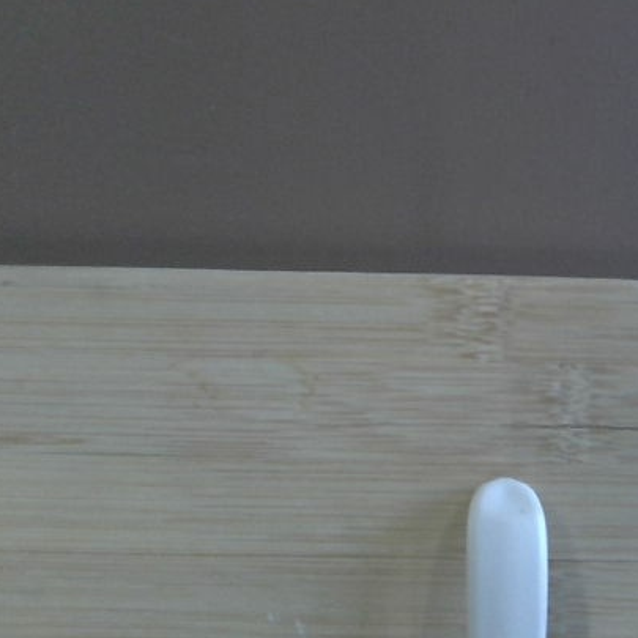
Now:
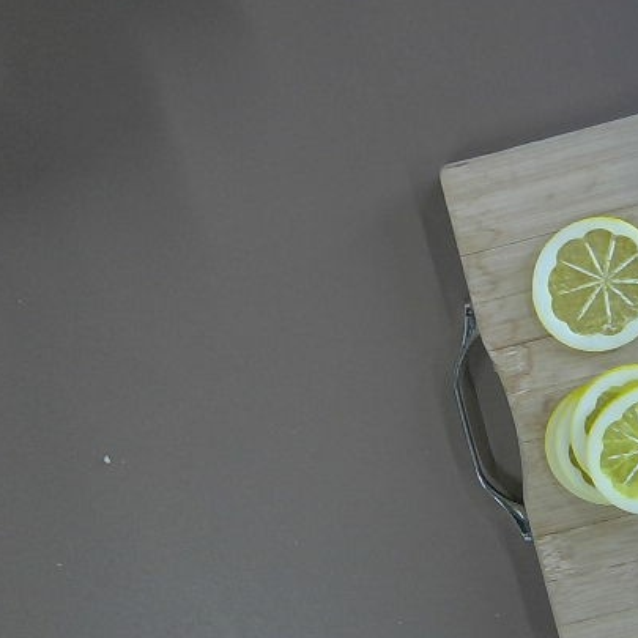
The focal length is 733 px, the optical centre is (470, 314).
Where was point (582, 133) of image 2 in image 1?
out of view
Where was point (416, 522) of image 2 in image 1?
out of view
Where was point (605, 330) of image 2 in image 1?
out of view
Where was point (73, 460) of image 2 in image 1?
out of view
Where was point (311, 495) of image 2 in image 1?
out of view
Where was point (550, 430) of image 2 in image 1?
out of view
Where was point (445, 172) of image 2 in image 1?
out of view
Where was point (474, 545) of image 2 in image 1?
out of view
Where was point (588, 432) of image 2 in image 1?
out of view
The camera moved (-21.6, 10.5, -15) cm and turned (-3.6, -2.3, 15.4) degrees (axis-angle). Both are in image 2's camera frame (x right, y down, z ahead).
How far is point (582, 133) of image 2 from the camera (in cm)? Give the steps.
Same point in image 1: out of view, so can't triangulate
Depth by eye ~ 31.6 cm
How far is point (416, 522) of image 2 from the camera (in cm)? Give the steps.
Same point in image 1: out of view, so can't triangulate
Depth by eye ~ 34.9 cm
